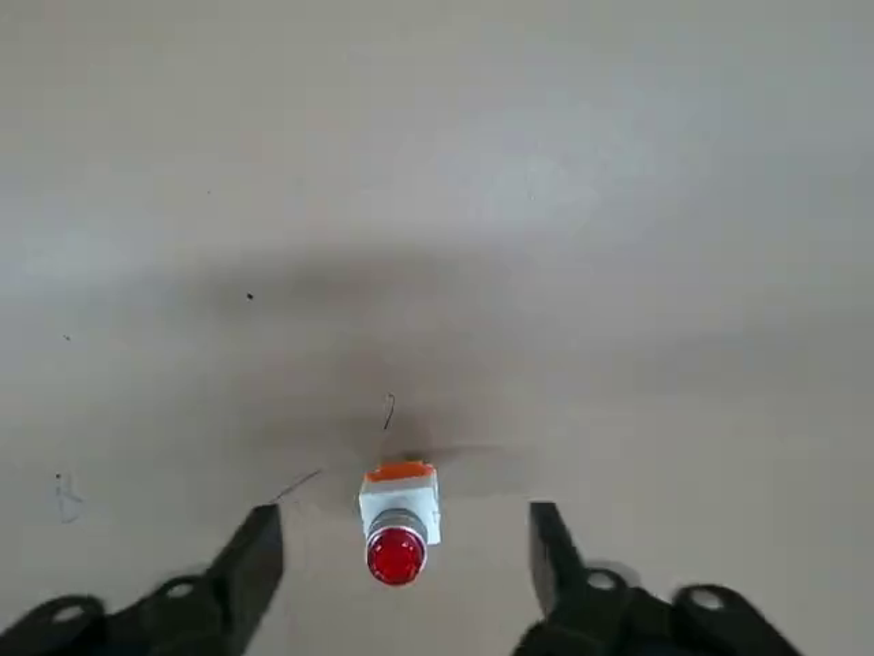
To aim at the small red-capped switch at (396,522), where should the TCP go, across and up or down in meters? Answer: Left by 0.01 meters, then down by 0.04 meters
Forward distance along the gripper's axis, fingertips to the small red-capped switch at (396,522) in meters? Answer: 0.07 meters
